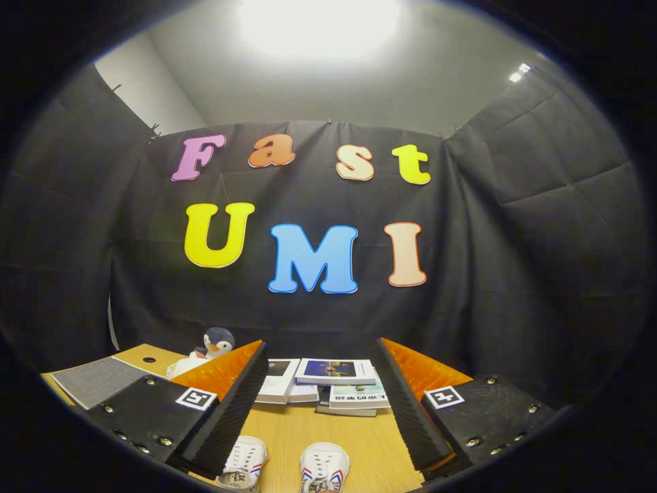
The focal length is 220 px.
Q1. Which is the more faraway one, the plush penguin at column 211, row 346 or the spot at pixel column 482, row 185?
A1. spot at pixel column 482, row 185

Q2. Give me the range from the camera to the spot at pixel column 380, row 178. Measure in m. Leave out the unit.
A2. 1.00

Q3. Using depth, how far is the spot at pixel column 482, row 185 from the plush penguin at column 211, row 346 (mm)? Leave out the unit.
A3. 1253

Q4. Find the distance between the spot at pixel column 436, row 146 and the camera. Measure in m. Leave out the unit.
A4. 1.05

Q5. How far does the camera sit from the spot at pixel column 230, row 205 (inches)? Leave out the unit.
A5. 36

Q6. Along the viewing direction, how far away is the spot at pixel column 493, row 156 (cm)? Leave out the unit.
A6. 70

